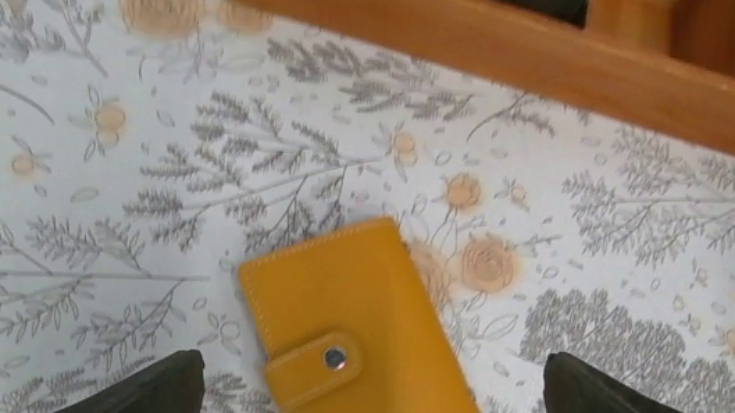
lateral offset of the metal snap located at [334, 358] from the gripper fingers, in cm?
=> left: 1.8
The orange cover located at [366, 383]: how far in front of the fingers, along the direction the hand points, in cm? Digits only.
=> 4.8
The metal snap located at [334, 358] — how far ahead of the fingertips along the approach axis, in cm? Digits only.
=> 5.3
